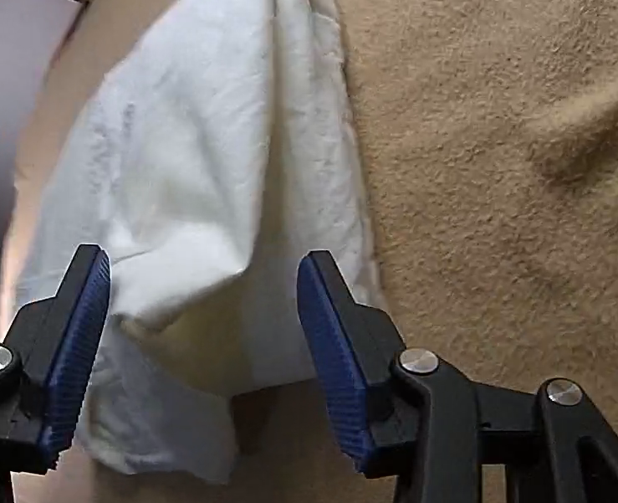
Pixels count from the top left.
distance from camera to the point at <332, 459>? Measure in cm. about 16.2 cm
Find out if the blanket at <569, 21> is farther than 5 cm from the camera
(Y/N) Y
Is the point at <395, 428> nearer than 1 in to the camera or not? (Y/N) N
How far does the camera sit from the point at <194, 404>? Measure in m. about 0.157 m
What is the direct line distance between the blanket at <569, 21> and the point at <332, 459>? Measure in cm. about 14.8 cm
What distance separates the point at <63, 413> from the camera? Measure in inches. about 3.0 in
